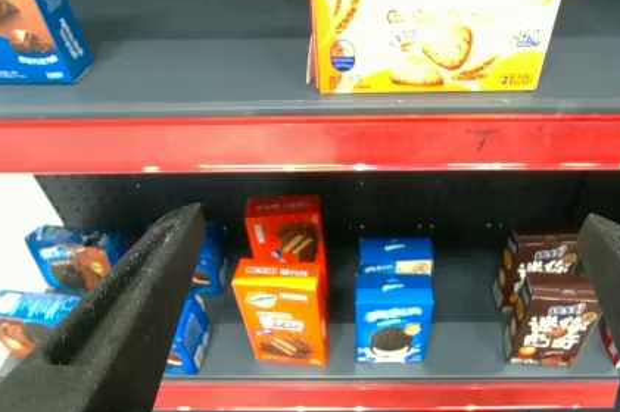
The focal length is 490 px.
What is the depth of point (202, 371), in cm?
67.4
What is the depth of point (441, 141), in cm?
36.2
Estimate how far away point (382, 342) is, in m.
0.634
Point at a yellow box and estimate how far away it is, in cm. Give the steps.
Position in the image: (410, 36)
Edge pixels: (312, 38), (548, 38)
Span in the image = 548 − 312 = 236 px
Physical span ≈ 16.6 cm
Depth = focal length × physical span / span in the image = 490 × 16.6 / 236 = 34.5 cm
